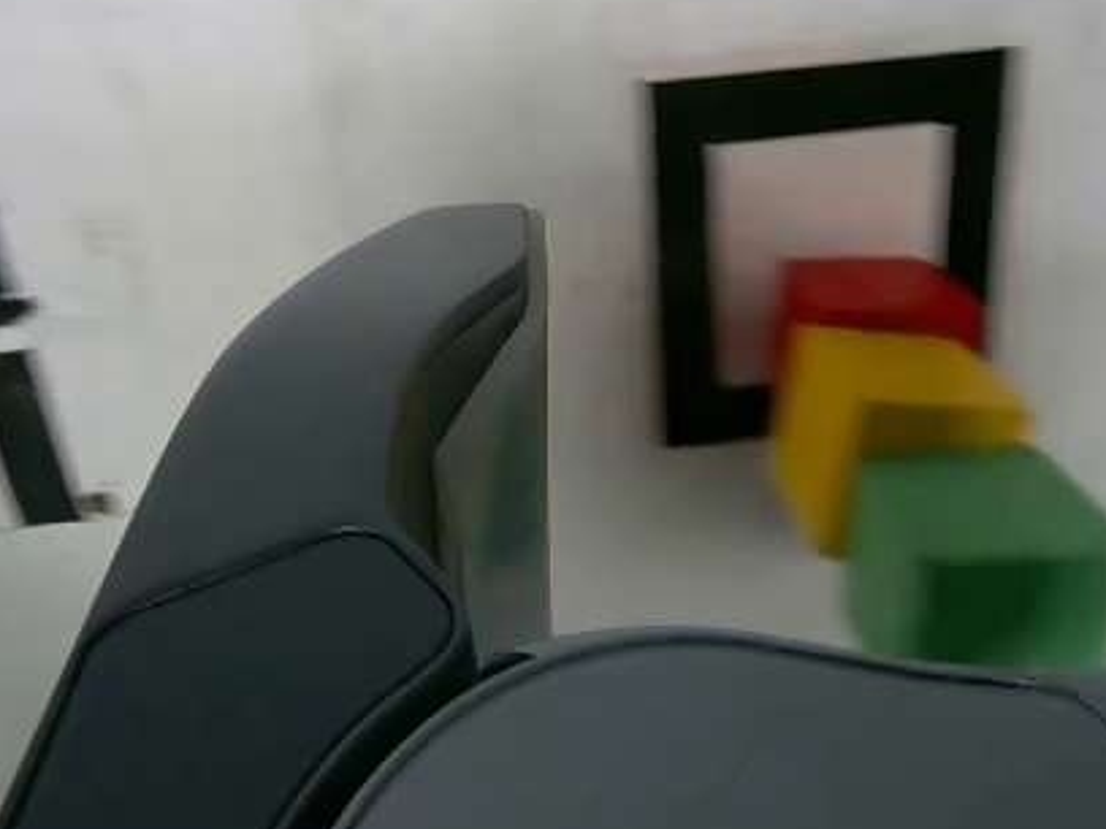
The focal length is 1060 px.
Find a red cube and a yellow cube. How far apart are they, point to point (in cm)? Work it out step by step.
Red cube: at (868, 293), depth: about 26.8 cm
Yellow cube: at (855, 391), depth: about 22.9 cm
Offset across the image: about 2.8 cm
Depth offset = 26.8 - 22.9 = 3.9 cm
Straight-line distance = sqrt(offset across the image^2 + depth offset^2) = sqrt(2.8^2 + 3.9^2) = 4.8 cm
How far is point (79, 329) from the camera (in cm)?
28.6
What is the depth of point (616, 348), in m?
0.298
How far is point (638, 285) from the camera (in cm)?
29.1
